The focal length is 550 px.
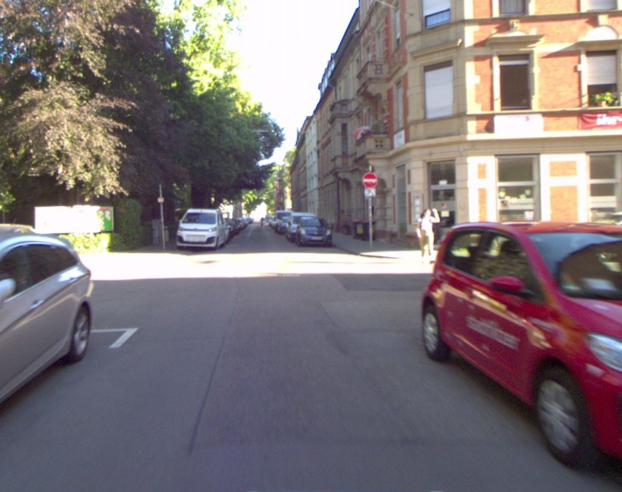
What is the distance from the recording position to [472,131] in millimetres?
20856

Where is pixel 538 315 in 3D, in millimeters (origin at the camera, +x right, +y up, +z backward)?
(1420, -434, -3712)

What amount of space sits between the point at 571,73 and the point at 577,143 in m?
2.55

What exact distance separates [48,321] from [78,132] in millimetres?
18344

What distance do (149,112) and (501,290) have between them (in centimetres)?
2293

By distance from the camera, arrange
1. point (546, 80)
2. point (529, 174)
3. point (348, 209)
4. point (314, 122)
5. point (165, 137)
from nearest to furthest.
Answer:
1. point (546, 80)
2. point (529, 174)
3. point (165, 137)
4. point (348, 209)
5. point (314, 122)

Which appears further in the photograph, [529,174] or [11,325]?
[529,174]

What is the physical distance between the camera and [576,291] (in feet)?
16.5

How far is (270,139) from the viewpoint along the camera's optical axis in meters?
59.1

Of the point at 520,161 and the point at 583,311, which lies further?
the point at 520,161

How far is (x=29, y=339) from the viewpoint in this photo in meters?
4.49

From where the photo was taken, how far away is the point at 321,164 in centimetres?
5338

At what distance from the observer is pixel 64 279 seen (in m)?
5.69

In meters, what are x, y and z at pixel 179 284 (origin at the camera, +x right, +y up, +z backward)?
(-3.32, -0.93, -13.09)

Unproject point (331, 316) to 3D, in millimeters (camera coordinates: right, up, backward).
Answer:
(270, -1145, -9151)

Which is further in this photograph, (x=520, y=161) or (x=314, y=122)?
(x=314, y=122)

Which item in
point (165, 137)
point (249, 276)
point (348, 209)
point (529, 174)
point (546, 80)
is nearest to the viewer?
point (249, 276)

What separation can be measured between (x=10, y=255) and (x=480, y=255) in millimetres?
4177

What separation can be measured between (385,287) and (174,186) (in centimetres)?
1805

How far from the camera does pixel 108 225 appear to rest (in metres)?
23.3

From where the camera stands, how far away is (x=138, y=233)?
24442mm

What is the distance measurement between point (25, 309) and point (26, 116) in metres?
20.0

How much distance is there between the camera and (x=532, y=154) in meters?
21.0
